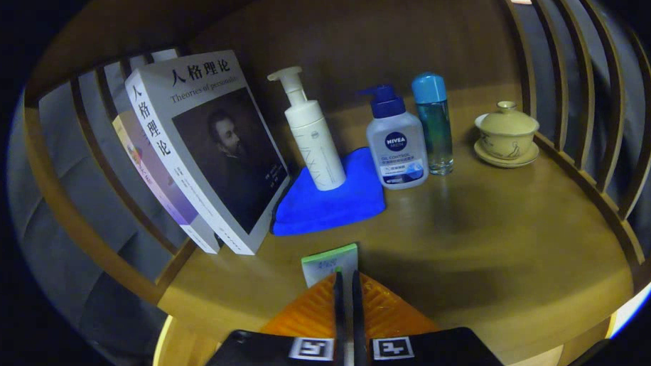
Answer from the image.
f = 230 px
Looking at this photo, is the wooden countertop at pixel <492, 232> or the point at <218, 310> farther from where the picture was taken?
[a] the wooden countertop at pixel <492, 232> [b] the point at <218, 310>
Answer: [b] the point at <218, 310>
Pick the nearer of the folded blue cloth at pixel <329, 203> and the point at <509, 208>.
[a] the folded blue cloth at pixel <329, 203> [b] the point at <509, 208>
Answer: [b] the point at <509, 208>
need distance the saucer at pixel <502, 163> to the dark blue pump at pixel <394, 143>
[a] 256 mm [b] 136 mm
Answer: [b] 136 mm
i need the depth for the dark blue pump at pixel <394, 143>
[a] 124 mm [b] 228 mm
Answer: [b] 228 mm
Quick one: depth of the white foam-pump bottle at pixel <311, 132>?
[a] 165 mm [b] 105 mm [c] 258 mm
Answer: [c] 258 mm
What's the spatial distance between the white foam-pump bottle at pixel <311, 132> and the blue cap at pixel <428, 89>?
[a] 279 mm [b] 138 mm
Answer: [b] 138 mm
